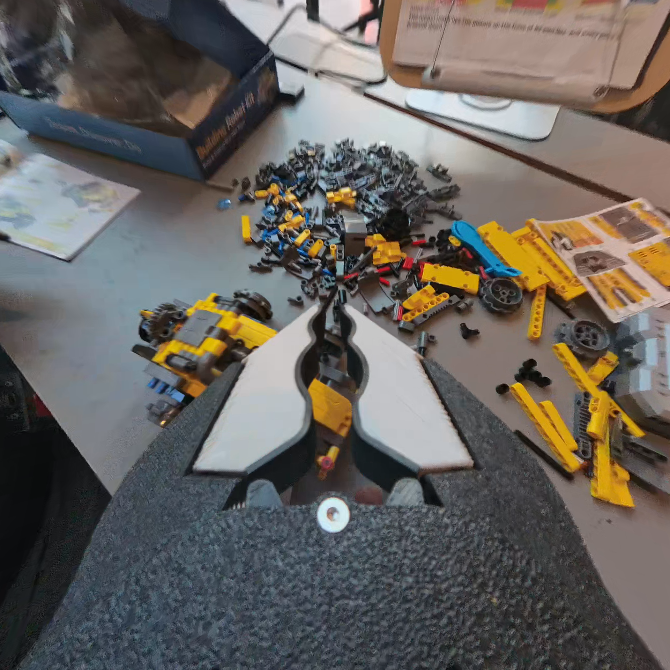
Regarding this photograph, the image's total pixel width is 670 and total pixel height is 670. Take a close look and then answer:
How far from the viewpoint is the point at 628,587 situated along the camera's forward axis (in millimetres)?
185

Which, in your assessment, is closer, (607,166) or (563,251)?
(563,251)

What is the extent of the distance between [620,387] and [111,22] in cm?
68.4

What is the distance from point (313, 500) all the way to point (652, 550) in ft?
0.775

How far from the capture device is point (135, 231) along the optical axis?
333 mm

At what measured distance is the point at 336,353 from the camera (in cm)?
23.2

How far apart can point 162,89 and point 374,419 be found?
1.573ft

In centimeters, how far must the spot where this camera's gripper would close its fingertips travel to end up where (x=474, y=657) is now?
13.0

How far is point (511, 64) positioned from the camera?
0.338 meters

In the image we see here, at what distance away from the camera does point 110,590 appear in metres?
0.045

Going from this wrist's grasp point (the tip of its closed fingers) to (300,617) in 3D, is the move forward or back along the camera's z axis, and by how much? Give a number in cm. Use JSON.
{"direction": "back", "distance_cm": 11.3}

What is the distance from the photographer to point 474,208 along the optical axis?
1.154ft

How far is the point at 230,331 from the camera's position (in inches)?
6.65

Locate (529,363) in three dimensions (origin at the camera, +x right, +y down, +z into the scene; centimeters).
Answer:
(17.2, 2.5, 24.7)

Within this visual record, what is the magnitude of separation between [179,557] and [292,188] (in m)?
0.385

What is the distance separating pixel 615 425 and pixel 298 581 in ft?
0.930

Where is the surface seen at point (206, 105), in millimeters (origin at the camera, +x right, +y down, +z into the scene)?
(-159, -283, 347)

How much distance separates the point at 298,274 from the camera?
0.300 m

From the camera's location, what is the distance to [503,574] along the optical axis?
0.045m

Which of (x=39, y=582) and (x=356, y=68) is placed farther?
(x=356, y=68)

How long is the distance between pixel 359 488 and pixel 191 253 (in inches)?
11.60

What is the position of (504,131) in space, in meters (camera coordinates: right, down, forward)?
(0.256, -0.306, 0.423)

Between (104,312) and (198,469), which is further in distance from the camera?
(104,312)

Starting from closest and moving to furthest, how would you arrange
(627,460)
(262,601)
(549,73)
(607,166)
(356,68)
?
(262,601), (627,460), (549,73), (607,166), (356,68)

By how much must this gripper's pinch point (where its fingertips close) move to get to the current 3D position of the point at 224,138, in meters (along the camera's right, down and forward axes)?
(-0.145, -0.246, 0.218)

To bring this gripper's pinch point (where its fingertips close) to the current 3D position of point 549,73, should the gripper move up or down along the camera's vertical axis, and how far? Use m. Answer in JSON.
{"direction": "up", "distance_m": 0.297}

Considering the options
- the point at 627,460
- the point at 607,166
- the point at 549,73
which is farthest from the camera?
the point at 607,166
